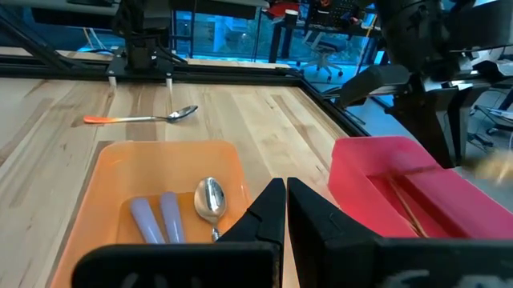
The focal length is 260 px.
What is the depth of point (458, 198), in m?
0.298
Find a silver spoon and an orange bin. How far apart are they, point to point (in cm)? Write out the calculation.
Silver spoon: pixel (209, 195), depth ~ 27.5 cm
Orange bin: pixel (145, 169), depth ~ 27.3 cm
Offset in the image plane ~ 7.3 cm
Depth offset = 27.5 - 27.3 = 0.2 cm
Distance = sqrt(offset in the image plane**2 + depth offset**2) = sqrt(7.3**2 + 0.2**2) = 7.3 cm
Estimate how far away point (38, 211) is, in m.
0.253
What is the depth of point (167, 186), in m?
0.291
